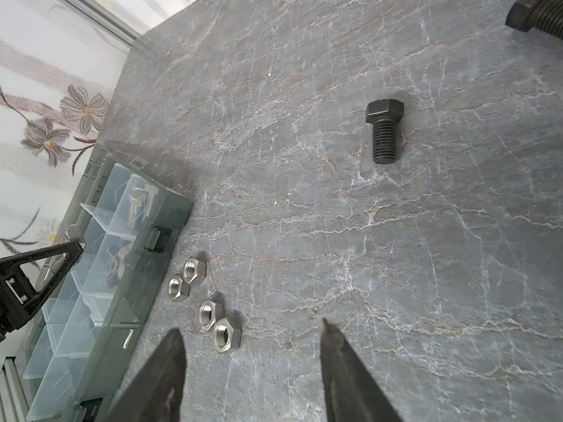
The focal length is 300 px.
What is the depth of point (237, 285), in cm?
27.5
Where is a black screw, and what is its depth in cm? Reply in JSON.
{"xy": [385, 111], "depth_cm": 20.6}
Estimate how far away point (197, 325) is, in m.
0.292
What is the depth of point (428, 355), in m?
0.167
